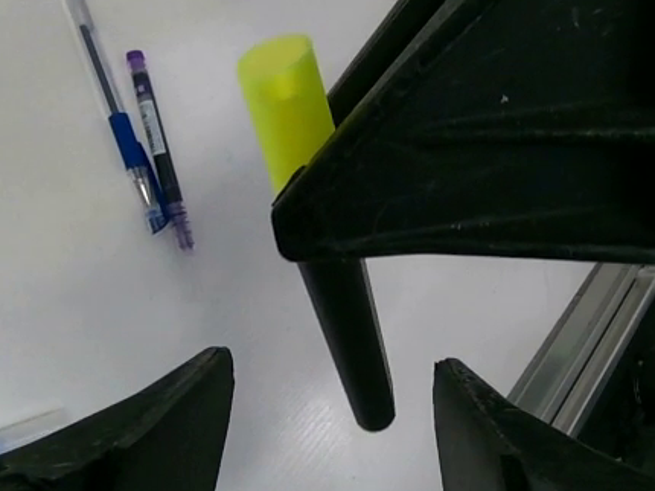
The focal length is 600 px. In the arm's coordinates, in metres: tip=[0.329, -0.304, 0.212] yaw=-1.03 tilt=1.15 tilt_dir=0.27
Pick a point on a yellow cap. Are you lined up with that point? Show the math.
Yellow cap: pixel (281, 80)
Spot straight below the gripper: (148, 391)
Error right in the picture ≈ -0.030 m (measured parallel to the ground, though from here the point appears right of the landing spot)
Error up in the picture ≈ 0.051 m
Picture right, in the arm's axes = (cos(yaw), sin(yaw)) = (cos(-1.03), sin(-1.03)) = (0.515, -0.857)
Picture up, in the arm's axes = (-sin(yaw), cos(yaw)) = (0.857, 0.515)
Move = error right × picture right + error up × picture up = -0.030 × (0.515, -0.857) + 0.051 × (0.857, 0.515) = (0.028, 0.052) m
Target = tip + move = (0.329, -0.304) + (0.028, 0.052) = (0.357, -0.252) m
Distance to move = √(0.028² + 0.052²) = 0.059 m
Lined up (within 0.02 m)? 0.059 ≥ 0.02, so no
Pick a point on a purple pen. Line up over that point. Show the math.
Purple pen: pixel (175, 211)
Spot straight below the gripper: (148, 391)
Error right in the picture ≈ 0.006 m
Error up in the picture ≈ 0.097 m
Picture right, in the arm's axes = (cos(yaw), sin(yaw)) = (cos(-1.03), sin(-1.03)) = (0.515, -0.857)
Picture up, in the arm's axes = (-sin(yaw), cos(yaw)) = (0.857, 0.515)
Move = error right × picture right + error up × picture up = 0.006 × (0.515, -0.857) + 0.097 × (0.857, 0.515) = (0.086, 0.045) m
Target = tip + move = (0.329, -0.304) + (0.086, 0.045) = (0.415, -0.259) m
Distance to move = √(0.086² + 0.045²) = 0.097 m
Lined up before the move (within 0.02 m)? 0.097 ≥ 0.02, so no
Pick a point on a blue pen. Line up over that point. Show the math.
Blue pen: pixel (131, 150)
Spot straight below the gripper: (148, 391)
Error right in the picture ≈ -0.020 m
Error up in the picture ≈ 0.125 m
Picture right, in the arm's axes = (cos(yaw), sin(yaw)) = (cos(-1.03), sin(-1.03)) = (0.515, -0.857)
Picture up, in the arm's axes = (-sin(yaw), cos(yaw)) = (0.857, 0.515)
Move = error right × picture right + error up × picture up = -0.020 × (0.515, -0.857) + 0.125 × (0.857, 0.515) = (0.097, 0.082) m
Target = tip + move = (0.329, -0.304) + (0.097, 0.082) = (0.426, -0.222) m
Distance to move = √(0.097² + 0.082²) = 0.127 m
Lined up before the move (within 0.02 m)? 0.127 ≥ 0.02, so no
